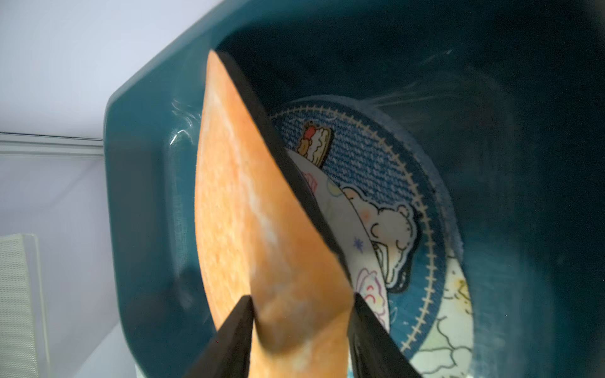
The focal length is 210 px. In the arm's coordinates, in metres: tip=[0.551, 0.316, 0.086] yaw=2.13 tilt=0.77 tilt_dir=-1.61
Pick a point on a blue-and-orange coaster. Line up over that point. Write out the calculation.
Blue-and-orange coaster: at (377, 186)
Where the gripper would land: (300, 306)
Offset right in the image ≈ 0.019 m
Offset up in the image ≈ 0.049 m
Image right, in the arm's axes = (cos(yaw), sin(yaw)) = (cos(2.13), sin(2.13)) = (-0.531, 0.848)
Image up, in the arm's axes = (-sin(yaw), cos(yaw)) = (-0.848, -0.531)
Move = offset right * image right + offset up * image up = 0.019 * (-0.531, 0.848) + 0.049 * (-0.848, -0.531) = (-0.052, -0.010) m
New position = tip + move = (0.551, 0.316) + (-0.052, -0.010) = (0.499, 0.306) m
Distance to move = sqrt((-0.052)^2 + (-0.010)^2) = 0.053 m
Lined up before the move (within 0.02 m)? 0.053 >= 0.02, so no
